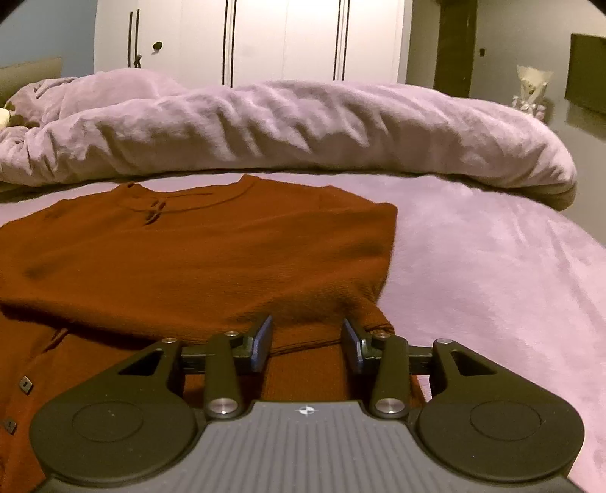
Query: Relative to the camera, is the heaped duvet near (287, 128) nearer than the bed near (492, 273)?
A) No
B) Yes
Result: A)
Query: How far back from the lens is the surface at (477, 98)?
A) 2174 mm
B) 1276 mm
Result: A)
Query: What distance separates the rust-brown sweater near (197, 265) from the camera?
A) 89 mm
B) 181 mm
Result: B)
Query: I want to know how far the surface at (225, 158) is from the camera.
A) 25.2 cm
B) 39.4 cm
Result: B)
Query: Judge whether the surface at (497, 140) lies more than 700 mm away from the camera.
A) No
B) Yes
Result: A)
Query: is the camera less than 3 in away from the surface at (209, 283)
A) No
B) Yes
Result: A)
